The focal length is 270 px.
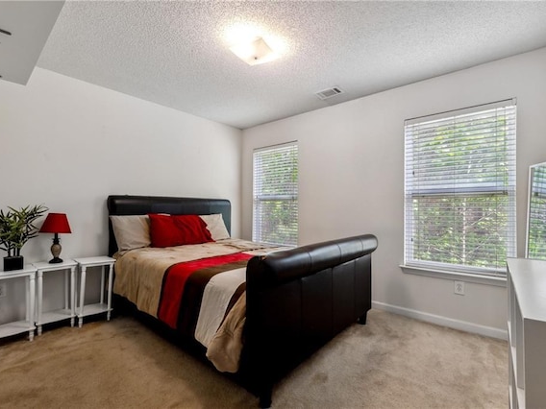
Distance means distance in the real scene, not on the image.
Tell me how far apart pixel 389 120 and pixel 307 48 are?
1298mm

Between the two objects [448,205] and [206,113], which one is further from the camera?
[206,113]

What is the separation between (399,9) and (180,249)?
2.78m

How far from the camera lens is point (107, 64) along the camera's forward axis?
8.42 feet

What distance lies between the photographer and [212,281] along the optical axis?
1.81 metres

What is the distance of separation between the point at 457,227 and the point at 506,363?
1.13m

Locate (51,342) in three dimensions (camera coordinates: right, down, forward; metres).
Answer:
(-1.81, 1.13, 2.26)

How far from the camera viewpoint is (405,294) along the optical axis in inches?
111

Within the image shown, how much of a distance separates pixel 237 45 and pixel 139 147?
6.12 feet

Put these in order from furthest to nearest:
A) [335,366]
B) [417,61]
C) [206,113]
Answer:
[206,113] > [417,61] > [335,366]

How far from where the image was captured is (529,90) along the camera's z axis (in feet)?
7.28

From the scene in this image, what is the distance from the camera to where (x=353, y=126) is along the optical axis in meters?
3.26

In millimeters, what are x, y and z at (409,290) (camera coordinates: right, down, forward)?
(1423, 892, 2788)

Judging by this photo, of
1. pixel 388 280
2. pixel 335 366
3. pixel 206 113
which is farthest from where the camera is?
pixel 206 113

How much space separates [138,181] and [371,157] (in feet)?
9.11

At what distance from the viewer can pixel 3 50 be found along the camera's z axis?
1.57 m

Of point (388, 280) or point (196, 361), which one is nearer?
point (196, 361)

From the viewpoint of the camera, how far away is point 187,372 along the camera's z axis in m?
1.84

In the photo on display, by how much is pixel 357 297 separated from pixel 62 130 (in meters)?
3.29

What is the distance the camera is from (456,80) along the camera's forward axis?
2.56m

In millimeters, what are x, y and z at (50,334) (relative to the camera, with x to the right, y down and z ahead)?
(-1931, 1133, 2398)

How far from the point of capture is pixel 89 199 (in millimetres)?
2946
